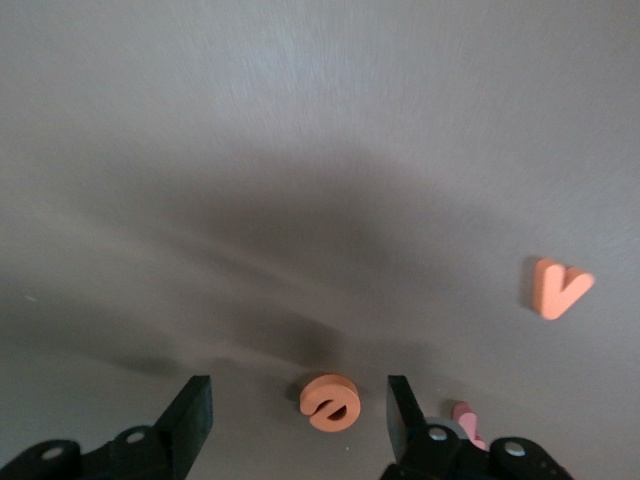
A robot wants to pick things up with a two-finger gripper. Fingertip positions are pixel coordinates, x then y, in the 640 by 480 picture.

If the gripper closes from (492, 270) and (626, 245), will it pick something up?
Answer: No

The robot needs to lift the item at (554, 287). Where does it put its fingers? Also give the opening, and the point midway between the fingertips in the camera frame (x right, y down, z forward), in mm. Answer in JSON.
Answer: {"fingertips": [[522, 333], [591, 244]], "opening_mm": 48, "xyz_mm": [102, 20, 168]}

